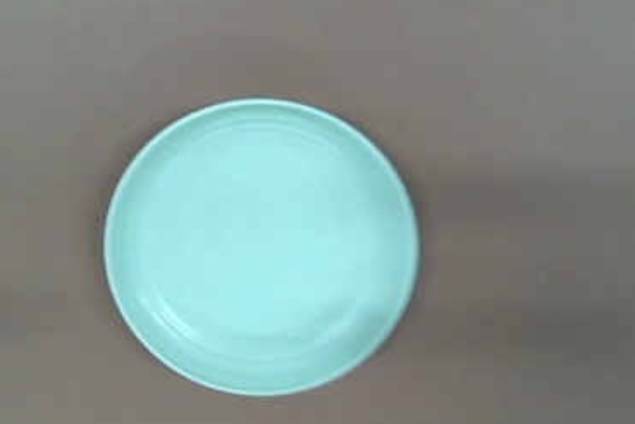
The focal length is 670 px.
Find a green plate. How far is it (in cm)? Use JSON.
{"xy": [260, 247], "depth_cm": 44.8}
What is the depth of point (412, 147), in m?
0.429
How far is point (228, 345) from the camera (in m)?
0.468
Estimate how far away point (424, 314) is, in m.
0.467
